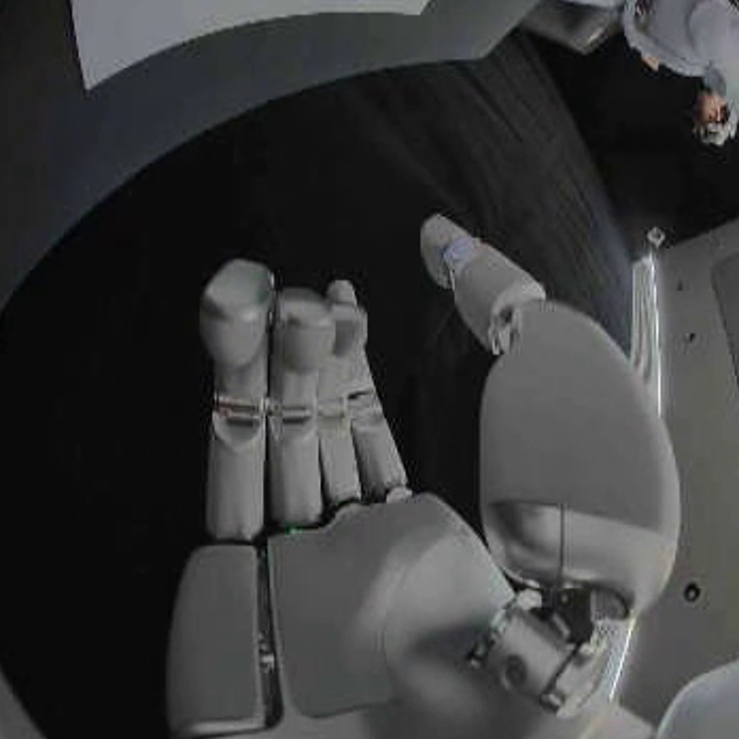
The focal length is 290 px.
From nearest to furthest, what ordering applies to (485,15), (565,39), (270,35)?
(270,35)
(485,15)
(565,39)

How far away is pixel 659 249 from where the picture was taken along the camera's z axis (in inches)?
76.31

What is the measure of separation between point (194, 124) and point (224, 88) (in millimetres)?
41

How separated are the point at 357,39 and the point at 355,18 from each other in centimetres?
4.1

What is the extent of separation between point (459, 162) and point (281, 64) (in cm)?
88.1

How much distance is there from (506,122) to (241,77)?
1451 mm

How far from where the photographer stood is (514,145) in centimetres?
112.7

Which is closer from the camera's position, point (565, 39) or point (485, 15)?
point (485, 15)

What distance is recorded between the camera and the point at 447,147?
878 mm

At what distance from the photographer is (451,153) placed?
883 mm

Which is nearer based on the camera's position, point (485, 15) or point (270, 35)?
point (270, 35)

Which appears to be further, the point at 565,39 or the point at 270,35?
the point at 565,39

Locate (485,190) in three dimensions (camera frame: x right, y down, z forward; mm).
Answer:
(446, -565, 967)

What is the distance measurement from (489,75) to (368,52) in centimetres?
133.5

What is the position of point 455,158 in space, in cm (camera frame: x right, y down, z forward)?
(30.3, -62.0, 89.4)

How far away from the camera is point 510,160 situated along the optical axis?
3.580 ft

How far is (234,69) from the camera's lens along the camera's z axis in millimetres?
190

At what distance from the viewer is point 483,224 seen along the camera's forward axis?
3.078 ft

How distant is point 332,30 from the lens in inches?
8.80

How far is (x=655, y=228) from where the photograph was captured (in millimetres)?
1872

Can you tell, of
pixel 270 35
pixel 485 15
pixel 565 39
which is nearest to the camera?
pixel 270 35

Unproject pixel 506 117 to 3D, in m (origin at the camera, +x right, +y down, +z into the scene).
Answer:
(0.680, -1.036, 1.117)

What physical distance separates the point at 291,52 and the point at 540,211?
140.8 centimetres
